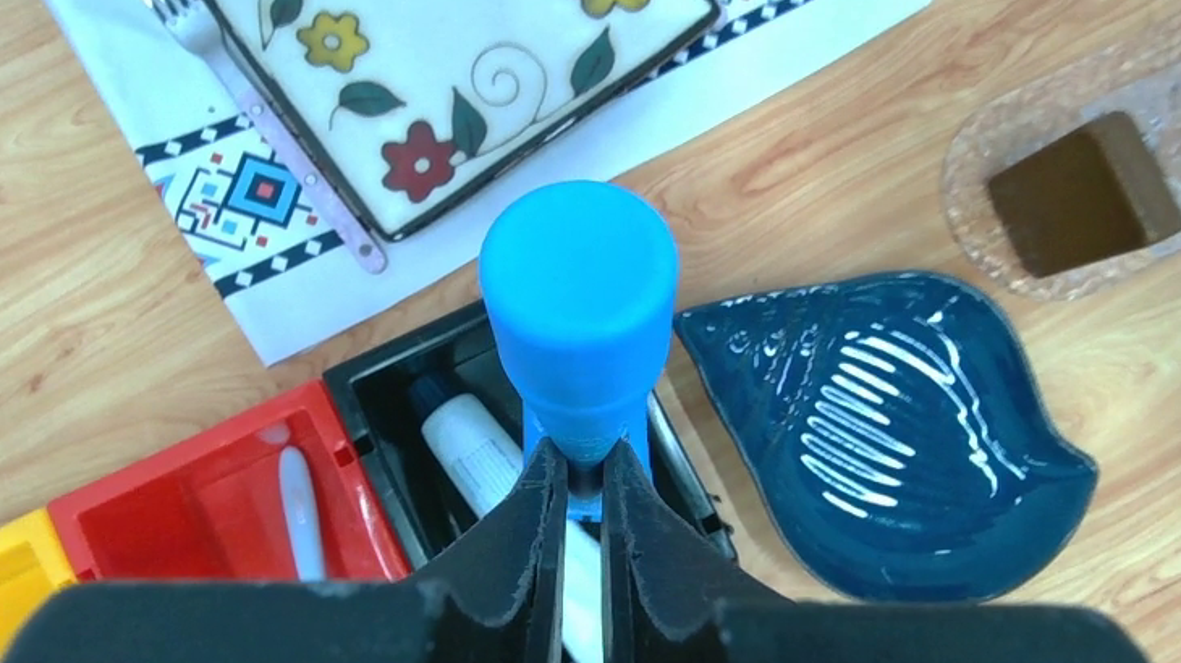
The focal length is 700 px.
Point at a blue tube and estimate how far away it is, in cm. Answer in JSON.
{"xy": [576, 257], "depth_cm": 9.6}
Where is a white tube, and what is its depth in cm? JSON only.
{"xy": [476, 451], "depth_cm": 32.2}
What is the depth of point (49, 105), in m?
0.367
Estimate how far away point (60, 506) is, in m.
0.276
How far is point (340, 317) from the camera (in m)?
0.358
